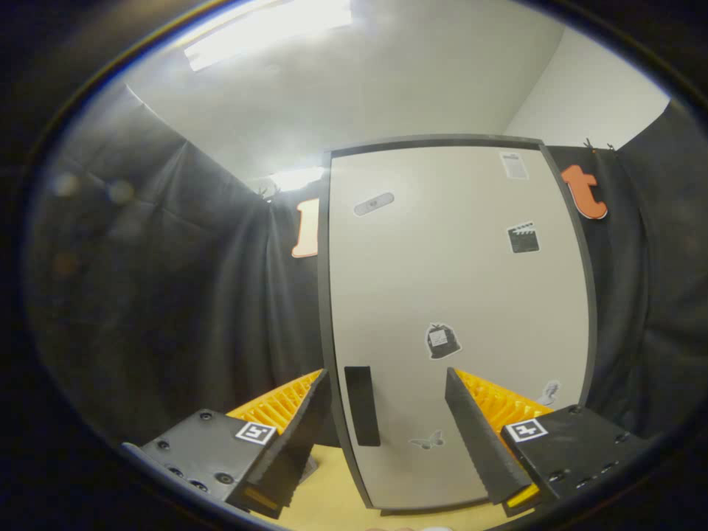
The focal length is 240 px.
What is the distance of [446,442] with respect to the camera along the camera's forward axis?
195 millimetres

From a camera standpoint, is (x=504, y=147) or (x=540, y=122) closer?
(x=504, y=147)

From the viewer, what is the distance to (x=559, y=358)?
18.3 centimetres

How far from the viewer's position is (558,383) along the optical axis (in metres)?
0.174

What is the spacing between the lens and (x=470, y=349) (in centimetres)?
21.8

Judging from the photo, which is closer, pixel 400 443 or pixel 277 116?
pixel 400 443

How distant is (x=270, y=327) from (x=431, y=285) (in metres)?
0.799

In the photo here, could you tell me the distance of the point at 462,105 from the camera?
4.137 ft

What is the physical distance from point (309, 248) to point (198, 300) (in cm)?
43.3

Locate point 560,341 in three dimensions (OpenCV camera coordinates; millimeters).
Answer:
(233, 100, 188)

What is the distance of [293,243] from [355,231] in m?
0.679

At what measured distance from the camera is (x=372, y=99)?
1283 mm

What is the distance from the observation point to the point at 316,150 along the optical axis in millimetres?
1855

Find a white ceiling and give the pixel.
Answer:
(396,74)

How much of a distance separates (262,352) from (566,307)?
3.025 feet

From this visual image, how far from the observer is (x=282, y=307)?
34.57 inches

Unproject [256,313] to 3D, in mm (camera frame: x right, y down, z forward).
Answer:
(-374, 197, 846)
